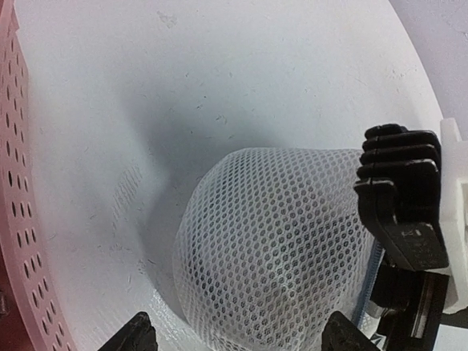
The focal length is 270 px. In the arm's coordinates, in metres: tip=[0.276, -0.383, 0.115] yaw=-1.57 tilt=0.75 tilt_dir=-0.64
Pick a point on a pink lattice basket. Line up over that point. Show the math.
Pink lattice basket: pixel (33, 334)
Where the gripper would land: (190, 295)
Error right in the picture ≈ -0.082 m
Error up in the picture ≈ -0.011 m
Picture right, in the arm's axes = (cos(yaw), sin(yaw)) = (cos(-1.57), sin(-1.57)) = (0.001, -1.000)
Picture up, in the arm's axes = (-sin(yaw), cos(yaw)) = (1.000, 0.001)
Move = error right × picture right + error up × picture up = -0.082 × (0.001, -1.000) + (-0.011) × (1.000, 0.001) = (-0.011, 0.082) m
Goal = tip + move = (0.276, -0.383) + (-0.011, 0.082) = (0.265, -0.301) m
Distance to move = √((-0.011)² + 0.082²) = 0.083 m
Lined up to begin with (within 0.02 m)? 0.083 ≥ 0.02, so no
